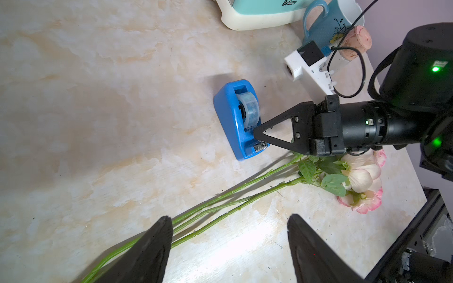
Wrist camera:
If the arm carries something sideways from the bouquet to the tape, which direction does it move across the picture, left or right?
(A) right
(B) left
B

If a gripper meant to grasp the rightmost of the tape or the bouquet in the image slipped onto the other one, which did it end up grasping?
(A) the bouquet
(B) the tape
B

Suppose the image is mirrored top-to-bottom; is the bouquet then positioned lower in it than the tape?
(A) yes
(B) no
B

